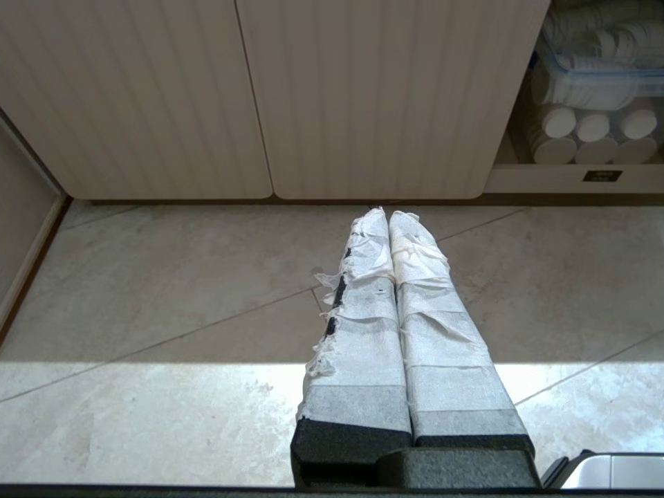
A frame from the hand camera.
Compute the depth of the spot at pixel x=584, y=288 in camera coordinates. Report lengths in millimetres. 855 mm
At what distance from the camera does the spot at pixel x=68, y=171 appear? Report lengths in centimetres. 90.7 cm
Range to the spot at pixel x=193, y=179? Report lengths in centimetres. 91.1 cm
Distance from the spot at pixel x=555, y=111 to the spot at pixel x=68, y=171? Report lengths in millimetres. 946 mm
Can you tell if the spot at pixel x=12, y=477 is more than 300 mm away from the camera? yes
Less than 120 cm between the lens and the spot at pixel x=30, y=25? yes
